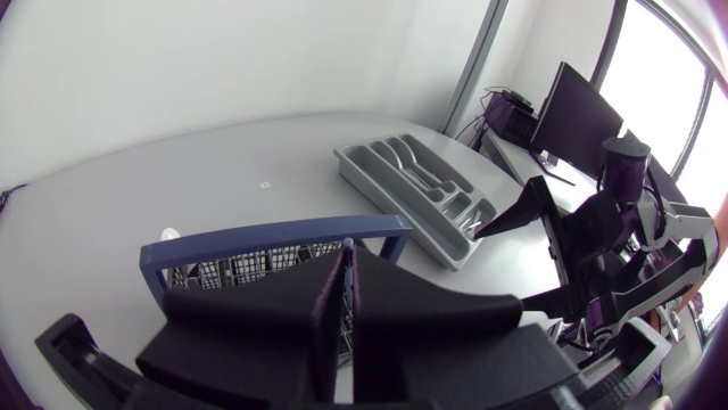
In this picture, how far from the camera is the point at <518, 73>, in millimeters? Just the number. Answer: 1704
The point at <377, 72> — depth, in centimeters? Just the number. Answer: 88.3
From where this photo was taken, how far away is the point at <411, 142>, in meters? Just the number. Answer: 0.726
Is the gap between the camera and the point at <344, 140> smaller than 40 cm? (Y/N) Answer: N
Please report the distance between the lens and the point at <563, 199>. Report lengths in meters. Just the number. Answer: 0.890
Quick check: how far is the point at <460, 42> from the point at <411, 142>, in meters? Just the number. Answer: 0.763
